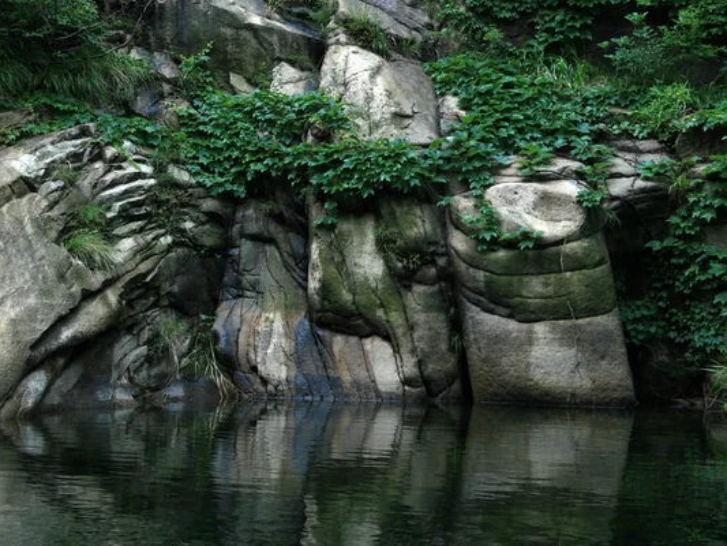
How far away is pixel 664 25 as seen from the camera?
1450cm

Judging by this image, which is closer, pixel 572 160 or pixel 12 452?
pixel 12 452

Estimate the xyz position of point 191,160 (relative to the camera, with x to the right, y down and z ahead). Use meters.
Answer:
(-2.46, -1.61, 12.88)

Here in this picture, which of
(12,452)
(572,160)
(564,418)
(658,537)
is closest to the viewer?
(658,537)

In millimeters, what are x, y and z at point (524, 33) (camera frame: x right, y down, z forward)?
(2710, -4030, 15072)

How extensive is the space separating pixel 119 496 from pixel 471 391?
752cm

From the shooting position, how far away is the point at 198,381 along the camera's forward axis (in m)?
11.7

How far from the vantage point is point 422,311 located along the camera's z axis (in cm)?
1166

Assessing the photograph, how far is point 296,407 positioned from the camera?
35.5 ft

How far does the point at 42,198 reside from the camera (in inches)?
426

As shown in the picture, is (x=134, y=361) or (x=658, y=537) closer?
(x=658, y=537)

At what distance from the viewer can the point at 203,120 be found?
13207 millimetres

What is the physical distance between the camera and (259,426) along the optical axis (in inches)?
342

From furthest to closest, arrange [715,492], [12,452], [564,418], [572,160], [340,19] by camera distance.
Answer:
[340,19] → [572,160] → [564,418] → [12,452] → [715,492]

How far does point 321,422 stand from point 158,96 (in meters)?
6.74

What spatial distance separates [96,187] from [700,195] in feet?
25.4

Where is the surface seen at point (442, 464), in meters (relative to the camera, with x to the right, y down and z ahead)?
(0.56, 1.36, 6.36)

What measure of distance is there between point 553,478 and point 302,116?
819 centimetres

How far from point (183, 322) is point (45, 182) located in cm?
250

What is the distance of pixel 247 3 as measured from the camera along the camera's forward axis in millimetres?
14679

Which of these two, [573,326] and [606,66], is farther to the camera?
[606,66]

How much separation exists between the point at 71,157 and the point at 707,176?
818 centimetres

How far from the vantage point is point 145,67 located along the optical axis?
13.6 m
